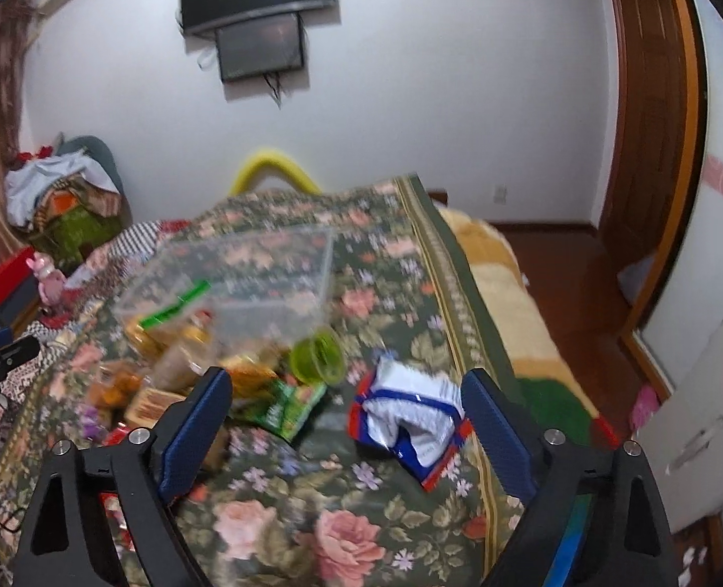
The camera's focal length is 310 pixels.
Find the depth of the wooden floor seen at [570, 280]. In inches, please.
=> Maybe 53.4 inches.
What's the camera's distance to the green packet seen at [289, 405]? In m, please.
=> It's roughly 0.232 meters from the lens.
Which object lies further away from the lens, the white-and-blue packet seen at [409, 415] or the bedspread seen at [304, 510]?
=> The white-and-blue packet.
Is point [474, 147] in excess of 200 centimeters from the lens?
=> nope
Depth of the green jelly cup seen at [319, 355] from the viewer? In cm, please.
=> That's 25.9 centimeters.
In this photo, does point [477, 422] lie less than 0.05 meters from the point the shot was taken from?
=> nope
